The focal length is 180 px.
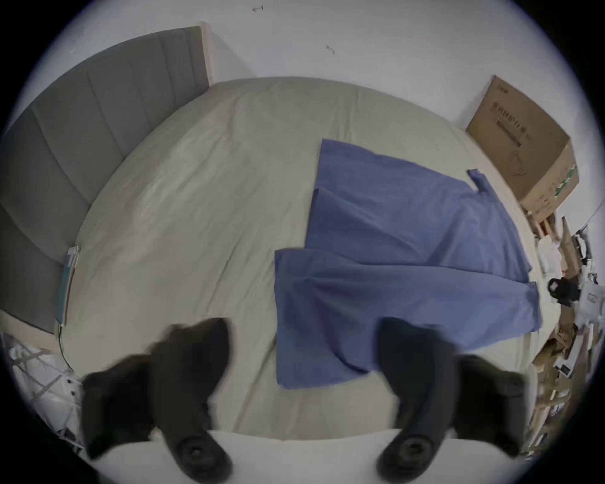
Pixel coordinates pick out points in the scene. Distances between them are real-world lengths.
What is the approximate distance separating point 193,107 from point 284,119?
0.373m

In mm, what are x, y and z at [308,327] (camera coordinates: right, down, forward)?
(5, 81, 159)

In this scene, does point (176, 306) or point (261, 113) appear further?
point (261, 113)

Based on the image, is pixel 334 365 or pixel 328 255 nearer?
pixel 334 365

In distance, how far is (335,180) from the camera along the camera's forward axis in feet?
0.839

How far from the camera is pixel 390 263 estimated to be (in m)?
0.198

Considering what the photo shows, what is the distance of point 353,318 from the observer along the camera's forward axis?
0.163 metres

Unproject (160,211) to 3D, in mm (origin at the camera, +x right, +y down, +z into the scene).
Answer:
(-210, -46, 209)

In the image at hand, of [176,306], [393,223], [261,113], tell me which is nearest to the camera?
[176,306]

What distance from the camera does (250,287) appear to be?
175 millimetres

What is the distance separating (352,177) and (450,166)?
0.336 metres

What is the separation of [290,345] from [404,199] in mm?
262

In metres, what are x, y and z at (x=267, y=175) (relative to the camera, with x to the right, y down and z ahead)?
(-0.051, -0.098, 0.249)

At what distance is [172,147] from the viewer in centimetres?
28.8

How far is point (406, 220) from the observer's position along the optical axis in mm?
234

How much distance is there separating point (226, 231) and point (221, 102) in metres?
0.509

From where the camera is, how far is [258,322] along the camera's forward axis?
0.520 ft

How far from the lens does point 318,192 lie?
0.775 ft

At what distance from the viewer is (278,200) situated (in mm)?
230

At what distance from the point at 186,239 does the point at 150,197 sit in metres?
0.132

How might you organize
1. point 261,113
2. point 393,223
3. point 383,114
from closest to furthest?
point 393,223, point 261,113, point 383,114

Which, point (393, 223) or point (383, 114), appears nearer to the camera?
point (393, 223)

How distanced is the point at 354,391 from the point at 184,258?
0.233m
